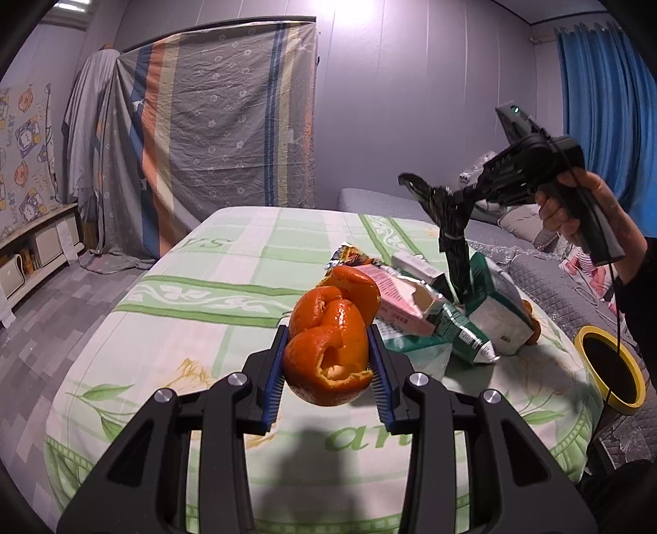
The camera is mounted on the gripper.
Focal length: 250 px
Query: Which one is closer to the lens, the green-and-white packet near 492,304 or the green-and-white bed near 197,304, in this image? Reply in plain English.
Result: Comparing the green-and-white packet near 492,304 with the green-and-white bed near 197,304, the nearer to the camera is the green-and-white packet.
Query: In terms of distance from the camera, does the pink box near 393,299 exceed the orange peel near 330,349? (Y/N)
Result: Y.
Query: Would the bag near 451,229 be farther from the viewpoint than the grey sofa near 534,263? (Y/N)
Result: N.
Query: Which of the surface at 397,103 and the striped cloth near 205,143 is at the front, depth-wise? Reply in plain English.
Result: Of the surface at 397,103 and the striped cloth near 205,143, nearest the camera position is the striped cloth near 205,143.
